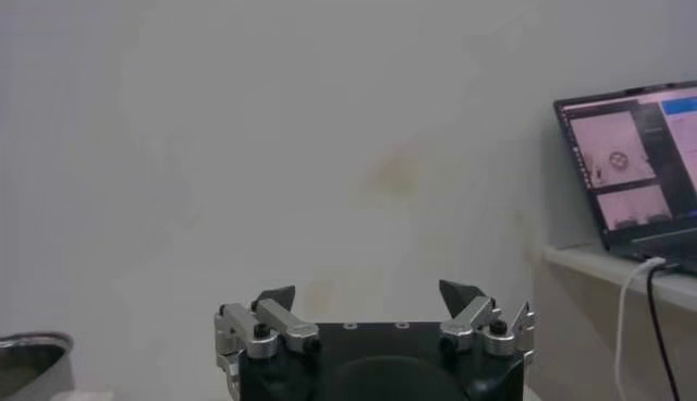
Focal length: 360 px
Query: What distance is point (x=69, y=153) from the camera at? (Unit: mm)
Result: The estimated depth of point (x=69, y=153) from the camera is 537 millimeters.
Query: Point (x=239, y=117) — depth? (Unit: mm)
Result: The distance between the camera and point (x=239, y=117) comes out to 564 millimeters.
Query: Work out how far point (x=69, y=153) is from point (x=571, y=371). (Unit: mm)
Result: The actual distance between point (x=69, y=153) and point (x=571, y=371) is close to 943 millimeters.
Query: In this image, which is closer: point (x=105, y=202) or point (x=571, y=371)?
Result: For point (x=105, y=202) versus point (x=571, y=371), closer to the camera is point (x=105, y=202).
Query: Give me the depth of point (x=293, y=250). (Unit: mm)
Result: The depth of point (x=293, y=250) is 590 millimeters.
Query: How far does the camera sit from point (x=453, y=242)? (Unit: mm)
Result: Point (x=453, y=242) has a depth from the camera of 628 millimeters.
